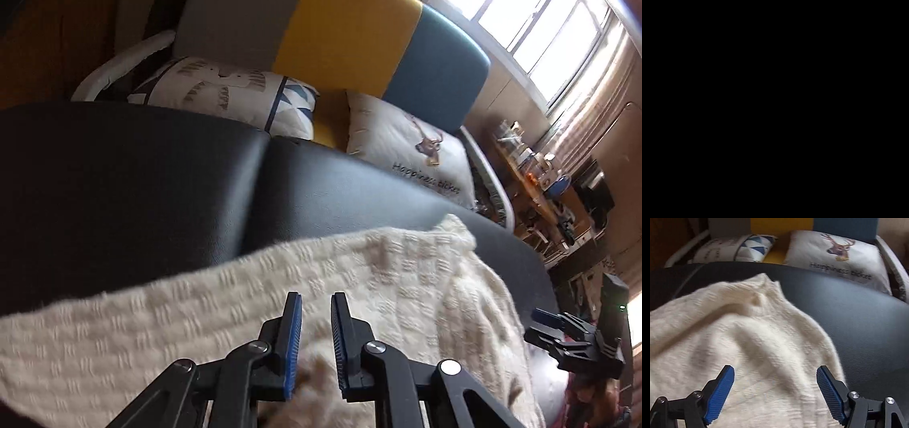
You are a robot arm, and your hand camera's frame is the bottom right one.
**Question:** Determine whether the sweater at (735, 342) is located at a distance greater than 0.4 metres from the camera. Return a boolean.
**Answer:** false

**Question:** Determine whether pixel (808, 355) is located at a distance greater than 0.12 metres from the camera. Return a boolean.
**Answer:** true

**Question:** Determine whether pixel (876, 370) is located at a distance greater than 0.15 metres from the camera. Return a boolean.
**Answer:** true

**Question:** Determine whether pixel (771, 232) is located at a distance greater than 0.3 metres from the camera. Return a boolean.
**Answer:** true

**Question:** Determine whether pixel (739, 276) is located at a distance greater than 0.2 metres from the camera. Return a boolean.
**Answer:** true

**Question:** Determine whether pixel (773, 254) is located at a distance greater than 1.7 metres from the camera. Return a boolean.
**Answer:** false

